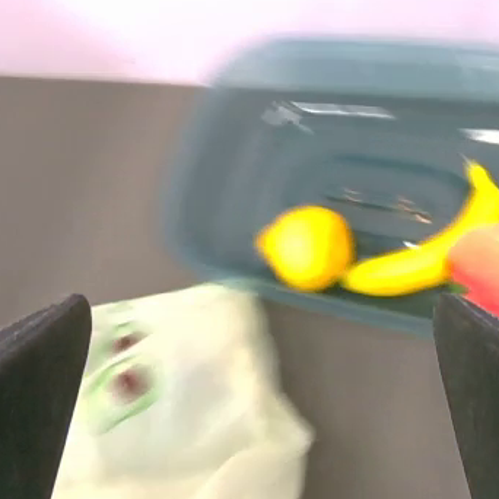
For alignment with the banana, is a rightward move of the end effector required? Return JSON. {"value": true}
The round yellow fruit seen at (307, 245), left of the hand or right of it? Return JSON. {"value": "right"}
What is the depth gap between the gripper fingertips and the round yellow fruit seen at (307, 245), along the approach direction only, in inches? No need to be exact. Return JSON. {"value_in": 9}
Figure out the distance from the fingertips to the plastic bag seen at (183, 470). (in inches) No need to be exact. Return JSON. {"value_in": 11}
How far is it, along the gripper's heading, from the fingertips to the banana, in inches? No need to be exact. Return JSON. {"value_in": 8}
